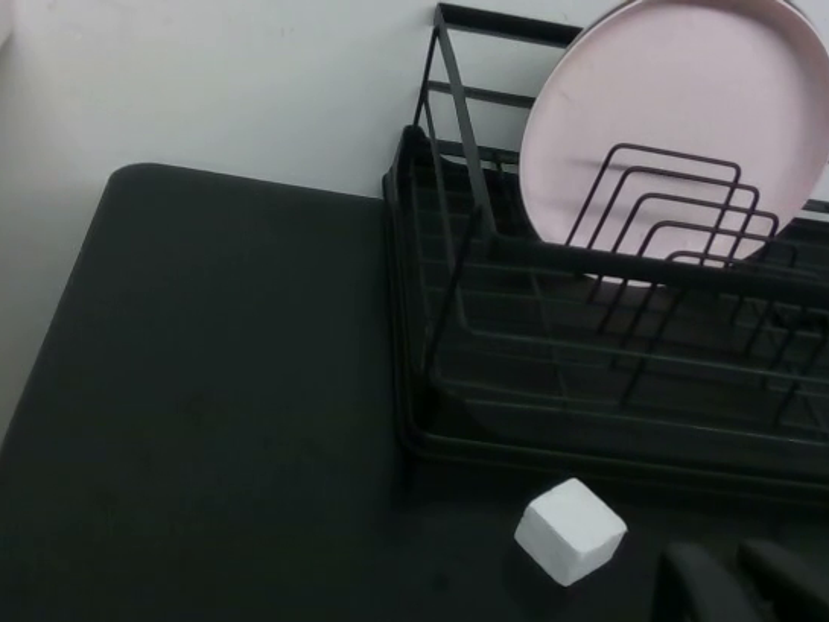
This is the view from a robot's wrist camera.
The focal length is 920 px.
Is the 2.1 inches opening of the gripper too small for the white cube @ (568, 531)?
No
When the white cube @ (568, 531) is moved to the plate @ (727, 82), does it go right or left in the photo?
Right
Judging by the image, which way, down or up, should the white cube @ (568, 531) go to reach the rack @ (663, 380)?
Up
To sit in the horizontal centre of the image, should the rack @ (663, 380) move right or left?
Left
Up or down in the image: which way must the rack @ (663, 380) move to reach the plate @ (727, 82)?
Up
